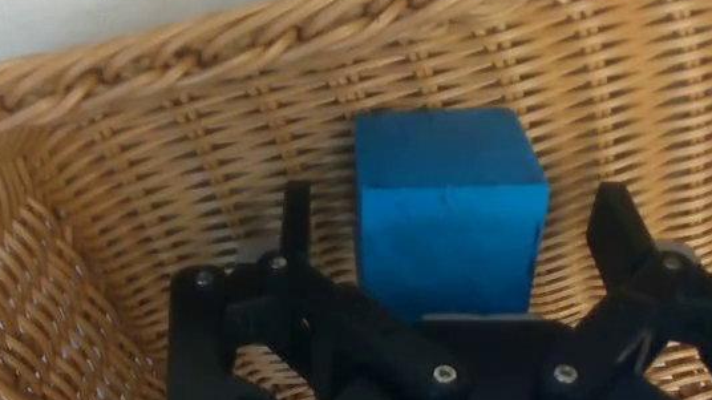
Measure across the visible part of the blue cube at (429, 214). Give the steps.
Actual size ~ 5.0 cm
Endpoints: (359, 216), (545, 212)
Apparent size = sqrt((545 - 359)**2 + (216 - 212)**2) = 186 px
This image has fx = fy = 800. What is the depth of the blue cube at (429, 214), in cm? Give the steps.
Distance = focal length * actual size / apparent size = 800 * 5.0 / 186 = 21.5 cm
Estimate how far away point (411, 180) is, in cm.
21.5
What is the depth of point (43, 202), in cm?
25.9
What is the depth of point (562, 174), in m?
0.270
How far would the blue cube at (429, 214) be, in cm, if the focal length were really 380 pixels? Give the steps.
Distance = focal length * actual size / apparent size = 380 * 5.0 / 186 = 10.2 cm
